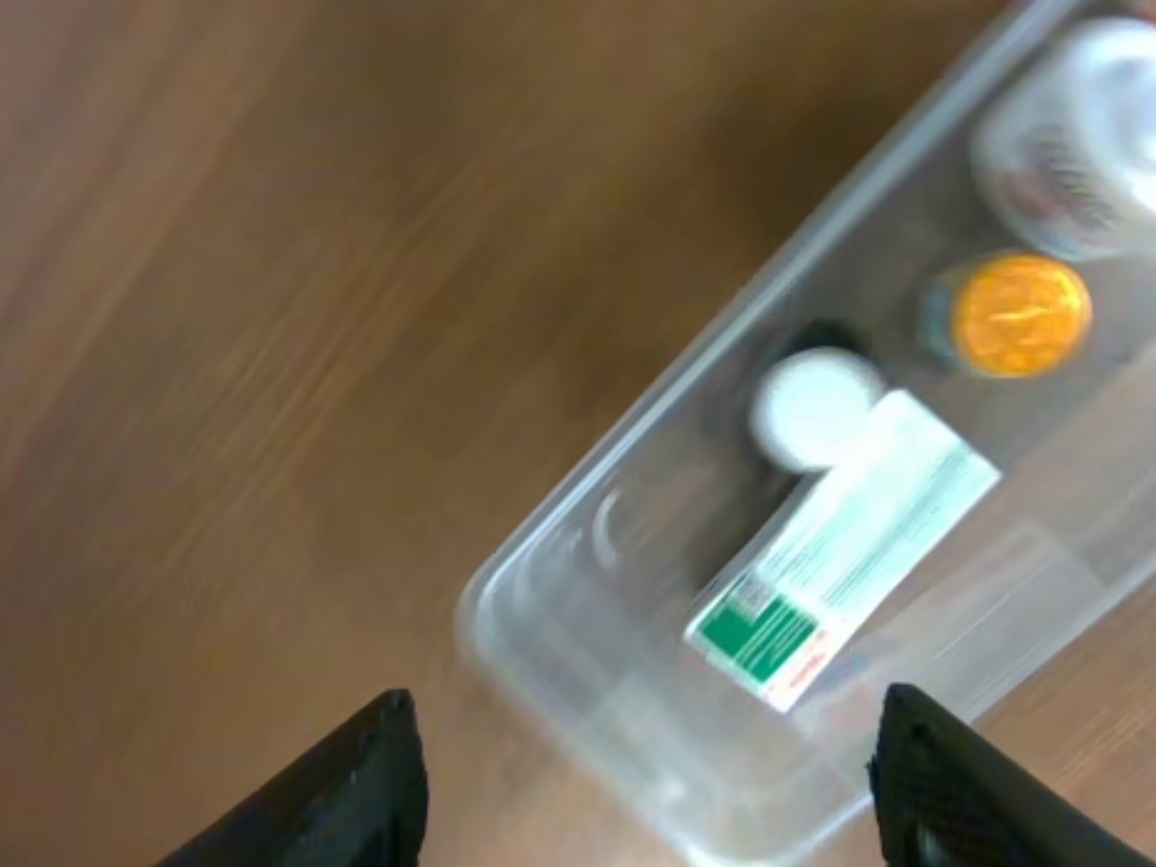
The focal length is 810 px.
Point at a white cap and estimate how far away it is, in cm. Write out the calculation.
Position in the image: (821, 391)
Opposite edges: (782, 468), (841, 349)
Size in the image = √((841 − 782)² + (468 − 349)²) = 133 px
Physical size ≈ 3.5 cm
Depth = focal length × physical size ÷ size in the image = 810 × 3.5 ÷ 133 = 21.3 cm
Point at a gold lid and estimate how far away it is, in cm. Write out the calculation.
Position in the image: (1018, 309)
Opposite edges: (952, 316), (1090, 316)
Size in the image = 1090 − 952 = 138 px
Physical size ≈ 4.1 cm
Depth = focal length × physical size ÷ size in the image = 810 × 4.1 ÷ 138 = 24.1 cm
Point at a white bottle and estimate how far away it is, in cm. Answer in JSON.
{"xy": [1125, 164], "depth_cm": 19.6}
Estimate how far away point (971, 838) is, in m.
0.07
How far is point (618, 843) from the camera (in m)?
0.36
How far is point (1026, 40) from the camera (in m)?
0.29
